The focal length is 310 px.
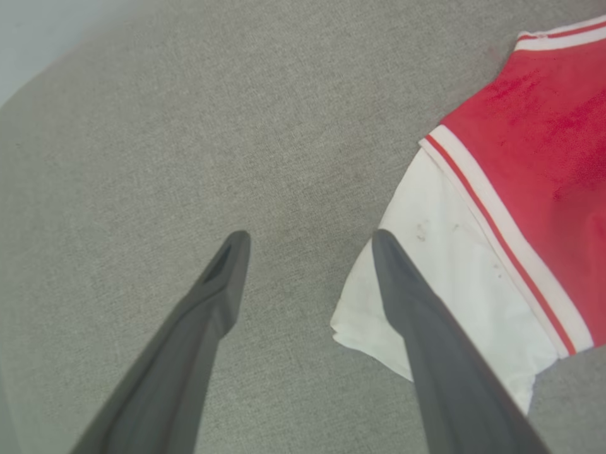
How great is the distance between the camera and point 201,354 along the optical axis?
0.071 meters

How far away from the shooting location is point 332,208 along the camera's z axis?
20.3 centimetres

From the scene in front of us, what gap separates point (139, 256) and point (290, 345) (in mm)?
127

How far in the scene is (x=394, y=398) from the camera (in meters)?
0.186

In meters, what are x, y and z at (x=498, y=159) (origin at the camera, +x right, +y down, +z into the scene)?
(0.119, -0.041, 0.179)

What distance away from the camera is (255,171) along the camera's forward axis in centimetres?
21.8

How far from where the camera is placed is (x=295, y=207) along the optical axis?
209 mm

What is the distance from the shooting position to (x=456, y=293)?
7.17 inches

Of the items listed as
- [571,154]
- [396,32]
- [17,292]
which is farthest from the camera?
[17,292]

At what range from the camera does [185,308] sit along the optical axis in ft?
0.250

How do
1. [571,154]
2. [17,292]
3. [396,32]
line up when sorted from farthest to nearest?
[17,292] → [396,32] → [571,154]

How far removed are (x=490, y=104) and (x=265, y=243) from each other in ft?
0.563

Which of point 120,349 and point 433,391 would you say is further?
point 120,349

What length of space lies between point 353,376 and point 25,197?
30.5 cm

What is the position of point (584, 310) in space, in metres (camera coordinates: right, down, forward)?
(0.151, 0.045, 0.152)

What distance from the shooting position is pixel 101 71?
275 mm

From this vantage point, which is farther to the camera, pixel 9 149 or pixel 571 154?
pixel 9 149

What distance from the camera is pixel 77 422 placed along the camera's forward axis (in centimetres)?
23.3

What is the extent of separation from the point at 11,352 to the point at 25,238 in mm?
95

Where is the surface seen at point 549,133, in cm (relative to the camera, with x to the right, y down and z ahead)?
(14.9, -5.7, 17.3)

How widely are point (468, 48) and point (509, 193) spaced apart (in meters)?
0.106

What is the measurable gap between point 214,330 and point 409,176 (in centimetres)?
15.9

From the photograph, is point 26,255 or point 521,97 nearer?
point 521,97
